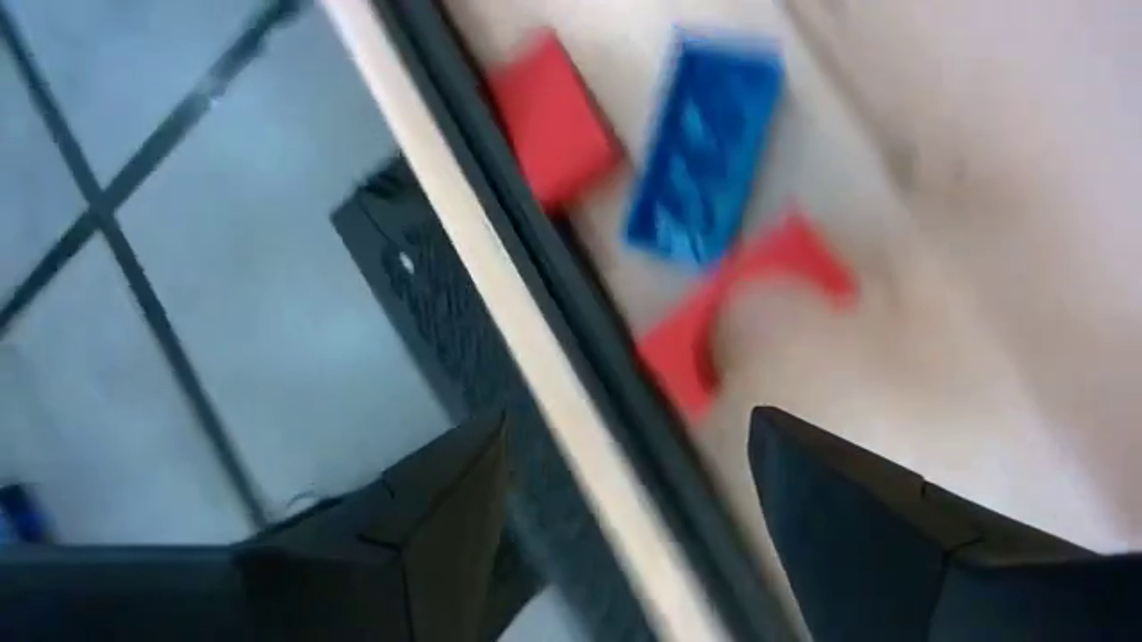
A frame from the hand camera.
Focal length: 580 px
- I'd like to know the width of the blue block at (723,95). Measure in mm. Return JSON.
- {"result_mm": 31}
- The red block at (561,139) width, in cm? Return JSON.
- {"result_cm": 3.1}
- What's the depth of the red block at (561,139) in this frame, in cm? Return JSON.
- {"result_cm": 18.7}
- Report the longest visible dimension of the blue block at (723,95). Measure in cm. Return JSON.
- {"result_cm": 6.4}
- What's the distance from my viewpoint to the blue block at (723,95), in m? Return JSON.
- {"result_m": 0.167}
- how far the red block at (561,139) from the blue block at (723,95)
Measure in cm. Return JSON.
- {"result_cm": 5.2}
